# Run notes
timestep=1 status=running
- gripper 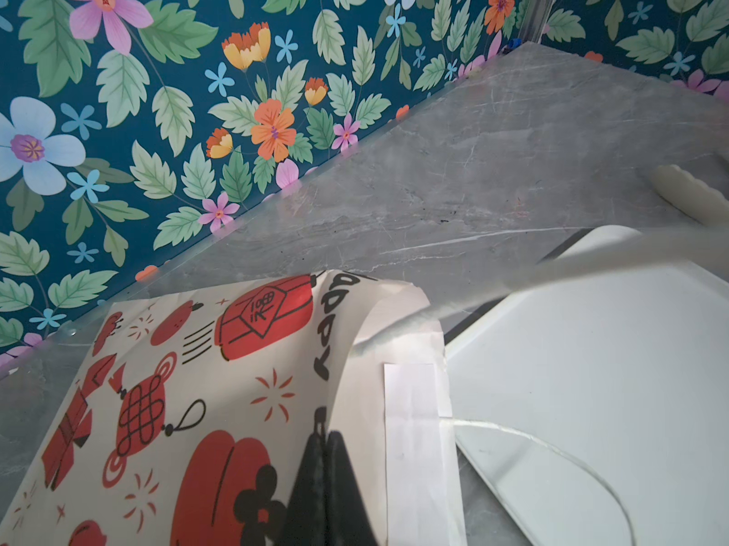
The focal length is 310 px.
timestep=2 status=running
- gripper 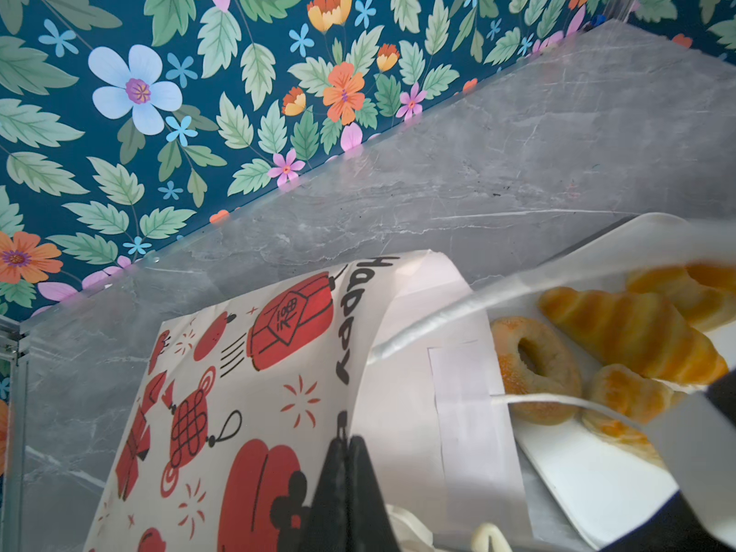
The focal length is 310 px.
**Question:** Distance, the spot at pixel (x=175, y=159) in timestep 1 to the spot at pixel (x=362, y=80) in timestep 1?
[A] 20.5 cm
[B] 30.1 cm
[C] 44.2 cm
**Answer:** B

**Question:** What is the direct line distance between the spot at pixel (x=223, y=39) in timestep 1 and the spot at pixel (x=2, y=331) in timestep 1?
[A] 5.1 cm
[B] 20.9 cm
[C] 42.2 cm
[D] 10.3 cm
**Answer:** C

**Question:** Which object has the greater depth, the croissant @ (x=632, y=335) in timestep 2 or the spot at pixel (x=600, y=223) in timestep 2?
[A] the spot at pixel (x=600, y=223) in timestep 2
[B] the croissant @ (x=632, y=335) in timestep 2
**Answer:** A

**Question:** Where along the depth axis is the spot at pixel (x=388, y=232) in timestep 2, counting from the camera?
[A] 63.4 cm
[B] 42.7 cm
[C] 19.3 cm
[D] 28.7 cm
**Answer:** B

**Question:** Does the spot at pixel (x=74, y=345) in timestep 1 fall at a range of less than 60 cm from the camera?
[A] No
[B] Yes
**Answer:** B

